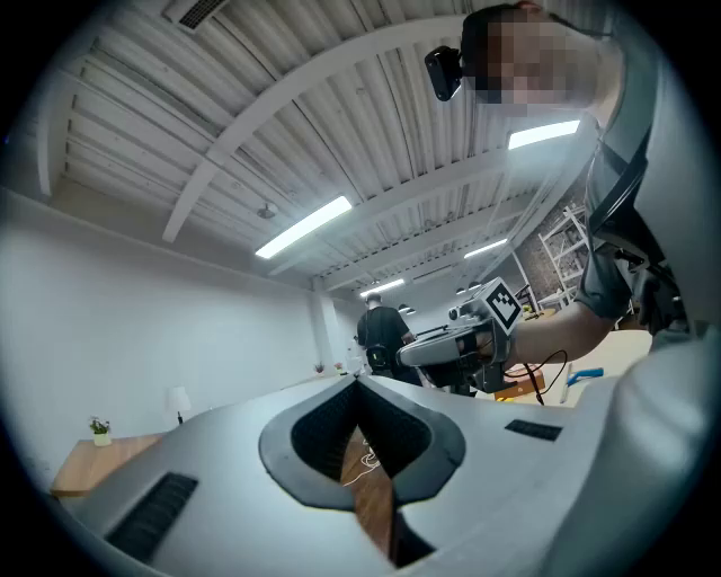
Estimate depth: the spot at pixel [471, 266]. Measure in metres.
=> I'd estimate 3.962 m.
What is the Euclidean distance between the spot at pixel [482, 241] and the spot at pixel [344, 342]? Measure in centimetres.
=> 391.8 cm
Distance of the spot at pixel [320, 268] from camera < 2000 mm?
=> no
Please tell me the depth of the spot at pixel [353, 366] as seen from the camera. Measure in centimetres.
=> About 308.6 cm from the camera.
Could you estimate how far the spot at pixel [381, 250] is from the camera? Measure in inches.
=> Maybe 116.2 in.
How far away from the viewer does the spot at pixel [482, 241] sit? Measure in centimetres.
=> It's 341.1 cm away.
